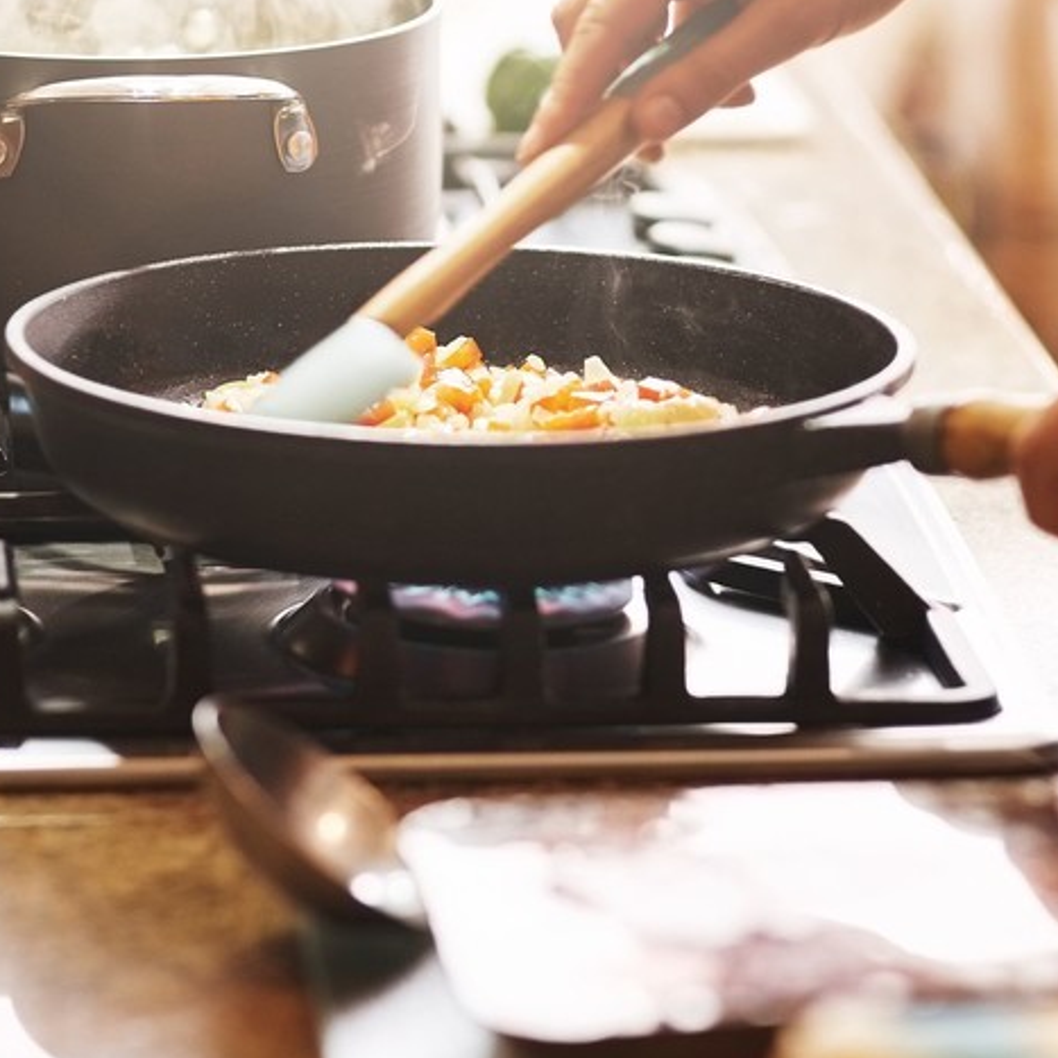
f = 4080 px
A string stretched from the metal spoon @ (304, 816) to the spatula @ (474, 252) would measure 28cm.
The scene depth at the stainless steel pot @ (82, 121) is 139cm.
The spatula @ (474, 252) is at a depth of 135cm.
